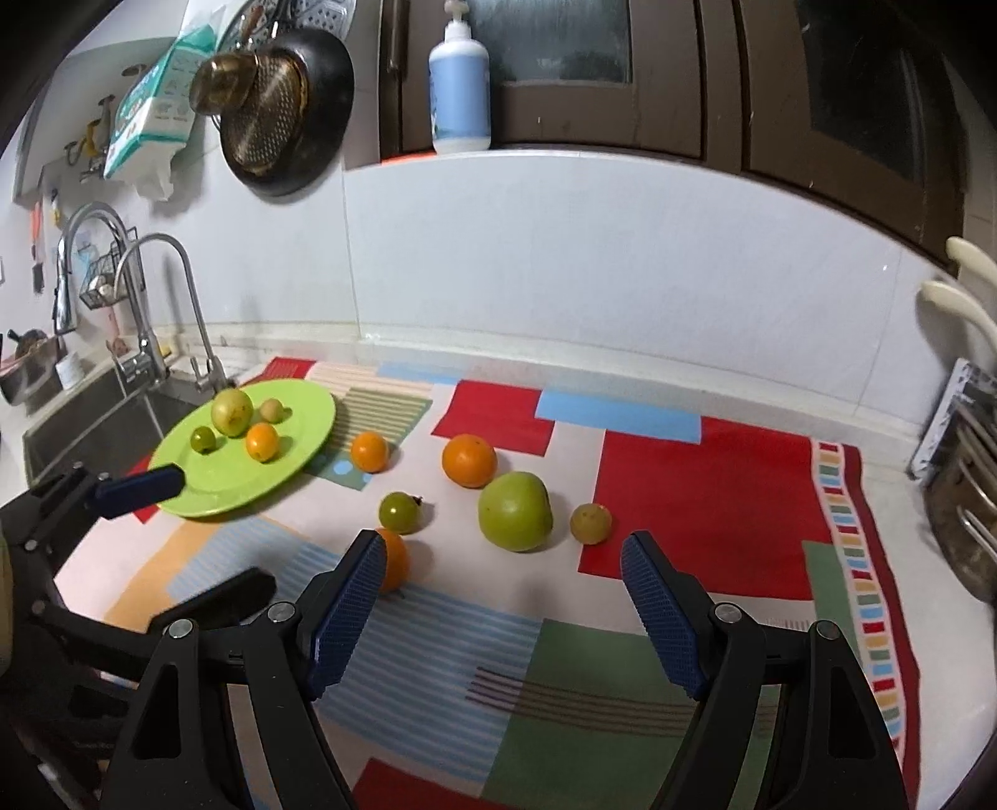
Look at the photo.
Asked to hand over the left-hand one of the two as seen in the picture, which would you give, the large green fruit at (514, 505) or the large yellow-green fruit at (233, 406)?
the large yellow-green fruit

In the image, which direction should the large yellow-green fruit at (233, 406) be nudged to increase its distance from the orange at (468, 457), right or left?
left

